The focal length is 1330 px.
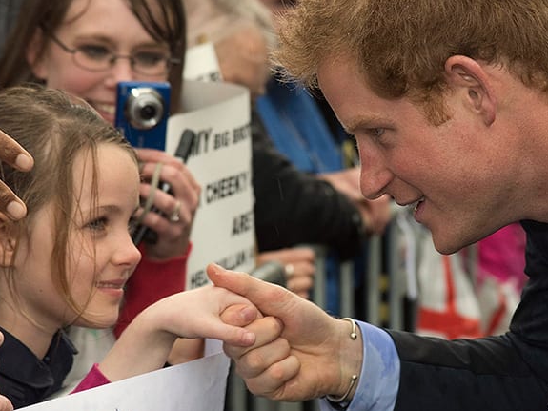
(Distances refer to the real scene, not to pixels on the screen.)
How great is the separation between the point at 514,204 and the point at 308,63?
51cm

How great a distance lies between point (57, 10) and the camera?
3.66 m

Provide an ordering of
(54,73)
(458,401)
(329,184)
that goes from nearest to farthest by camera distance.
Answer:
(458,401) < (54,73) < (329,184)

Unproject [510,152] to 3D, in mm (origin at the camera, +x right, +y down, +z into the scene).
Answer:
(472, -106, 2638)

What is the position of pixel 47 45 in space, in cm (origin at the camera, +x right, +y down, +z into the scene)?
(-62, -44, 363)

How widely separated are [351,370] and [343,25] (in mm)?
777

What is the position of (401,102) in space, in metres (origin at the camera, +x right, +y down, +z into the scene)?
(0.25, -0.20, 2.61)

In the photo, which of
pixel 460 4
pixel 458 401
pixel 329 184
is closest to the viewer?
pixel 460 4

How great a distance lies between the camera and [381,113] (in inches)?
103

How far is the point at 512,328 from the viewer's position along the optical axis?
124 inches

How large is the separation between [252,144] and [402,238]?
42.8 inches

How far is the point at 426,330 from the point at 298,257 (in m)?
1.09

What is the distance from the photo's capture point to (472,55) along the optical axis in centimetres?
256

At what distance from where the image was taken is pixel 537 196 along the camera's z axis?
8.91 ft

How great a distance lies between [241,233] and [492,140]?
1305 millimetres

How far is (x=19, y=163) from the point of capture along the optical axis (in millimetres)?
2333

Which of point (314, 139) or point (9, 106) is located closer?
point (9, 106)

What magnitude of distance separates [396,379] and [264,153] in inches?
57.3

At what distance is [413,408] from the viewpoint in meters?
2.98

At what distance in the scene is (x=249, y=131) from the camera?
3860 millimetres

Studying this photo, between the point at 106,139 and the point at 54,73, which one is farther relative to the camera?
the point at 54,73

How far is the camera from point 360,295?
4919mm
